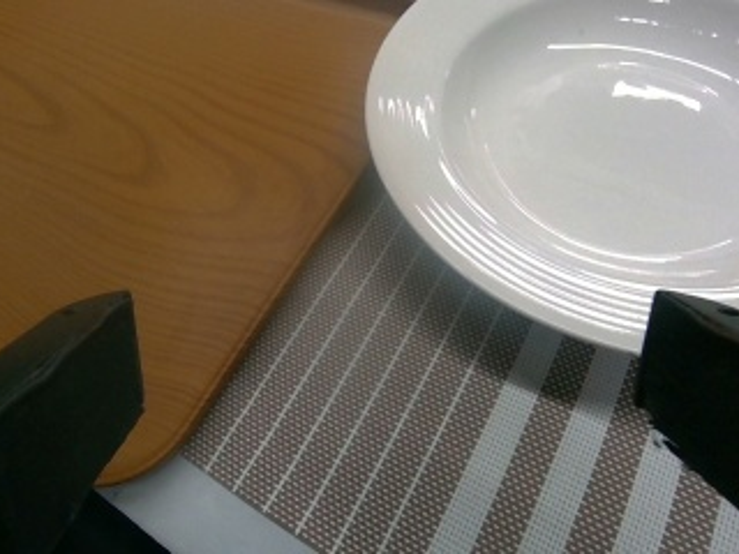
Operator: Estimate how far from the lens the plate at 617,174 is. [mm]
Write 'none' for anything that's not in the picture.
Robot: Estimated at 207mm.
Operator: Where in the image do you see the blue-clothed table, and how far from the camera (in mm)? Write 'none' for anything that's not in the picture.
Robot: none
